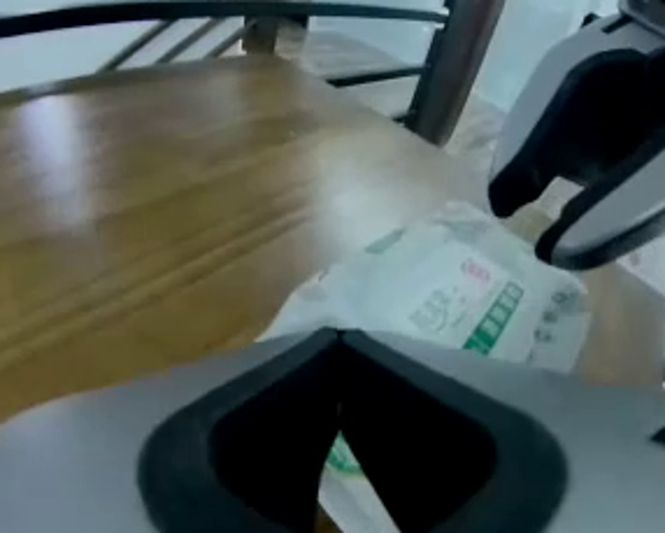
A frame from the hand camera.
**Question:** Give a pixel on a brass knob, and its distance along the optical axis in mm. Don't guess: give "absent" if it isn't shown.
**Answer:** absent

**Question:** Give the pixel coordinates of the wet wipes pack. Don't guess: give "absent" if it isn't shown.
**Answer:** (470, 294)

